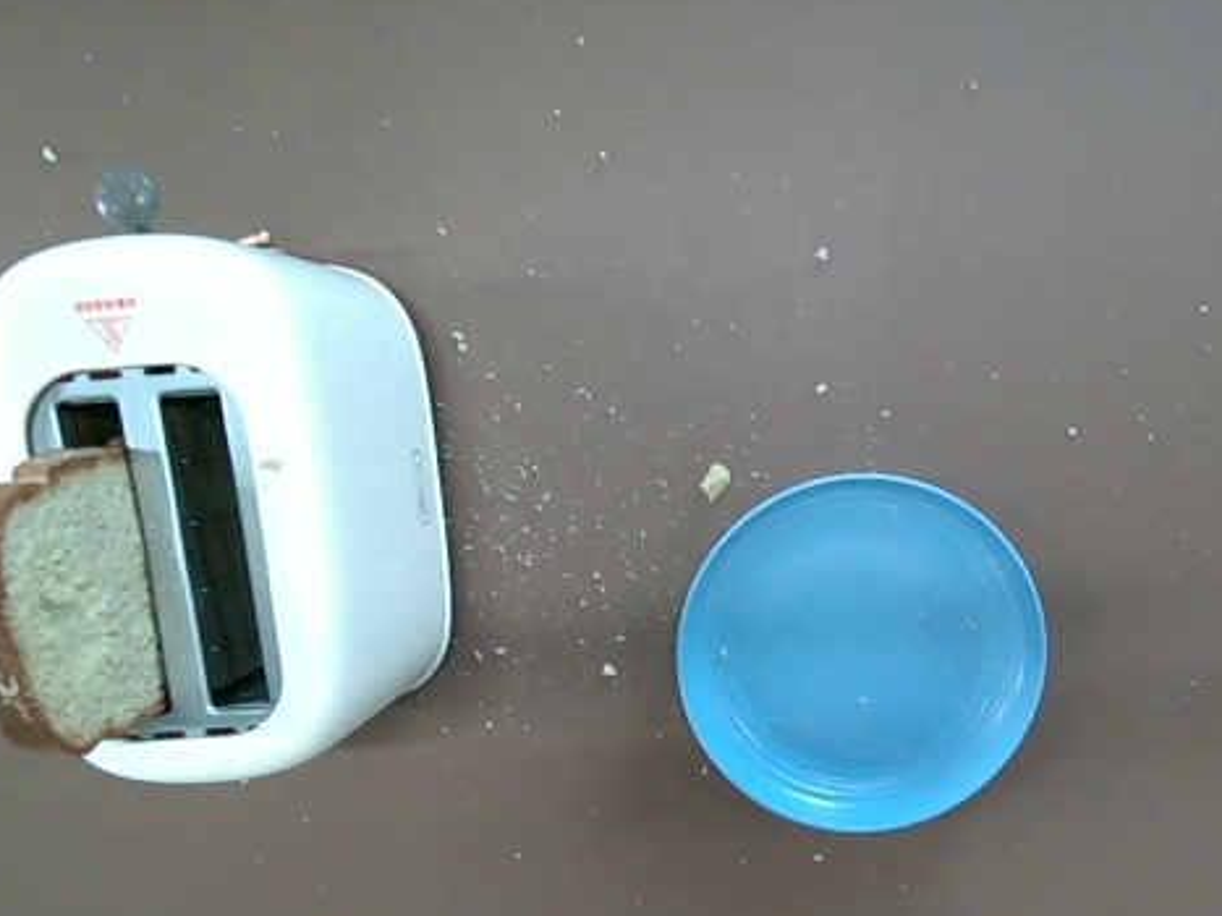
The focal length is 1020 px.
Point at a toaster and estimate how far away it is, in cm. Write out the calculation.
Position in the image: (255, 375)
Edge pixels: (183, 236), (259, 772)
Apparent size = √((259 − 183)² + (772 − 236)²) = 541 px
True size ≈ 21.3 cm
Depth = focal length × true size ÷ apparent size = 1020 × 21.3 ÷ 541 = 40.2 cm
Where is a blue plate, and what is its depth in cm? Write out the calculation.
Position in the image: (862, 629)
Edge pixels: (679, 652), (1045, 652)
Apparent size = 1045 − 679 = 366 px
True size ≈ 19.6 cm
Depth = focal length × true size ÷ apparent size = 1020 × 19.6 ÷ 366 = 54.6 cm
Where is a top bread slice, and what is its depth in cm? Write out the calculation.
Position in the image: (45, 571)
Edge pixels: (27, 461), (73, 751)
Apparent size = √((73 − 27)² + (751 − 461)²) = 294 px
True size ≈ 10.4 cm
Depth = focal length × true size ÷ apparent size = 1020 × 10.4 ÷ 294 = 36.1 cm
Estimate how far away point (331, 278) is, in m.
0.457
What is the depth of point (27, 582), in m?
0.342
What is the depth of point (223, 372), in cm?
38.6
